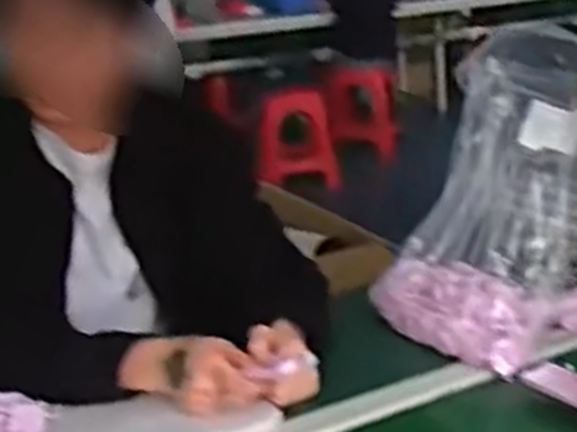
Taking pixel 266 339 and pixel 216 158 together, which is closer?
pixel 266 339

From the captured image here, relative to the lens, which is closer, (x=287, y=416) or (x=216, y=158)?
(x=287, y=416)

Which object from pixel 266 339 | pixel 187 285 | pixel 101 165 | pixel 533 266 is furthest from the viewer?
pixel 187 285

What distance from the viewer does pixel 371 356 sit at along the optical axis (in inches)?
48.68

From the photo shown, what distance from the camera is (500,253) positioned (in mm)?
1181

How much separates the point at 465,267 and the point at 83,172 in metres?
0.467

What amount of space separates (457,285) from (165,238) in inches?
15.22

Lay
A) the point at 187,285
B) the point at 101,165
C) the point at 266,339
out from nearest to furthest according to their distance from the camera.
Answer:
the point at 266,339
the point at 101,165
the point at 187,285

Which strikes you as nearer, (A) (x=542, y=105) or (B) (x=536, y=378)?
(B) (x=536, y=378)

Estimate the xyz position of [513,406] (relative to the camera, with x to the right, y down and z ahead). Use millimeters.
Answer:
(256, 219, 1167)

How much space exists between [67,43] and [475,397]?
0.596 meters

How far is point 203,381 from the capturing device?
1.014 meters

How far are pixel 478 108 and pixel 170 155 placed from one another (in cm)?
39.5

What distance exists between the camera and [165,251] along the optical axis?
4.482 feet

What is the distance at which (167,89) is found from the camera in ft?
4.280

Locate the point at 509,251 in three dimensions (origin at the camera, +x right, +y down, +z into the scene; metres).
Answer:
(0.255, 0.042, 1.183)

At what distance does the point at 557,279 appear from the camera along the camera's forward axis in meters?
1.169

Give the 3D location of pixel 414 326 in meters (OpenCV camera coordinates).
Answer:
(0.143, 0.126, 1.181)

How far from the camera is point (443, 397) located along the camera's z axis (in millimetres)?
1094

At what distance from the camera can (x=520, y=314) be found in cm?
112.4

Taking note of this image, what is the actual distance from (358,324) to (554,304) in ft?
0.776

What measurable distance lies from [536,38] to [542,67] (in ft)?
0.122

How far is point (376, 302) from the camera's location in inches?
48.86
